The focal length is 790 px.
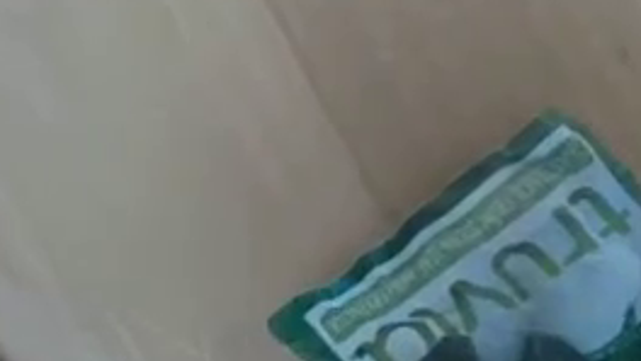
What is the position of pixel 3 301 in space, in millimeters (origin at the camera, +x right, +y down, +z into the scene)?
(-37, 15, 97)

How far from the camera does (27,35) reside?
3.77 inches

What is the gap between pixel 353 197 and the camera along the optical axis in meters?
0.09

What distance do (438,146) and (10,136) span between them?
0.166 feet

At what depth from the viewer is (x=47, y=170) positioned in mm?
98

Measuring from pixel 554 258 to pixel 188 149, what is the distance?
0.04 metres

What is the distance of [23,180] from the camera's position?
0.326ft

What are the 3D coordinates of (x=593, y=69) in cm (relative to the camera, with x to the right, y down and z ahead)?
(2.9, -1.2, 8.2)

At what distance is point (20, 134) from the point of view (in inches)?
3.87

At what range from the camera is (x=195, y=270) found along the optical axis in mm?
95

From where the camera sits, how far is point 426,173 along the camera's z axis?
0.289 feet

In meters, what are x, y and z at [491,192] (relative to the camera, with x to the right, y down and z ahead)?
(0.020, 0.001, 0.087)

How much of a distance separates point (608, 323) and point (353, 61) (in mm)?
42

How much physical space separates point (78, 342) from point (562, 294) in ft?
0.19

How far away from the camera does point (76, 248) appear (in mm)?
97

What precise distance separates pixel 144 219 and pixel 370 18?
35 mm

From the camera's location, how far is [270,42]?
89 mm

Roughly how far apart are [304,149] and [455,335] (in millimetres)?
29
